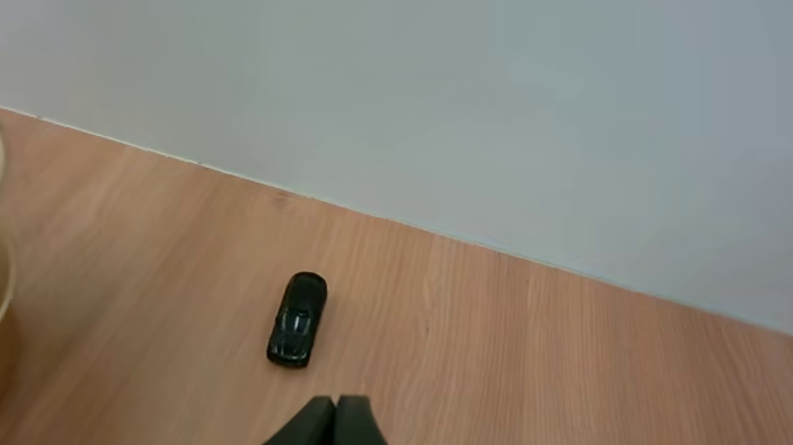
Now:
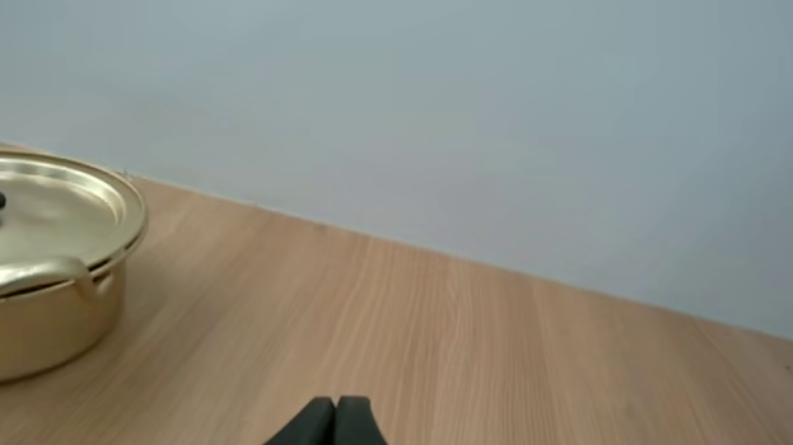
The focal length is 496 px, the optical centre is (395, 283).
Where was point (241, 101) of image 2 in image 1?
[157, 40]
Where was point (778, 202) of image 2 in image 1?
out of view
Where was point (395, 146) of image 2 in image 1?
[362, 107]
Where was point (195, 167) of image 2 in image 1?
[121, 118]
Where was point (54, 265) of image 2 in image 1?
out of view
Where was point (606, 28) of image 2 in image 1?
out of view
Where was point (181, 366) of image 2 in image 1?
[86, 444]
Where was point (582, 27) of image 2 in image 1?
out of view
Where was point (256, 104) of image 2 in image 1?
[178, 46]
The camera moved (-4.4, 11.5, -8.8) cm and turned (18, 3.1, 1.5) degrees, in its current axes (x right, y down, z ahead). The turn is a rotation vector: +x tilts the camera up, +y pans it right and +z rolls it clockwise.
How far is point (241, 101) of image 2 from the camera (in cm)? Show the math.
Match in image 1: (157, 40)
Lens distortion: small
Without the rotation = (157, 40) rotated by (-18, -3.1, -1.5) degrees = (143, 215)
Shift in y = 215 - 101 = 114 px
Pixels from centre = 215 - 283 = -68 px
Depth = (focal length × move down - pixels from centre × move ahead) / shift = (496 × 11.5 - (-68) × (-8.8)) / 114 = (5704 - 598.4) / 114 = 5105.6 / 114 = 44.8 cm
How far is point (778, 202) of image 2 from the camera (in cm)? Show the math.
Match in image 1: out of view, so can't triangulate
Depth ≈ 43.3 cm
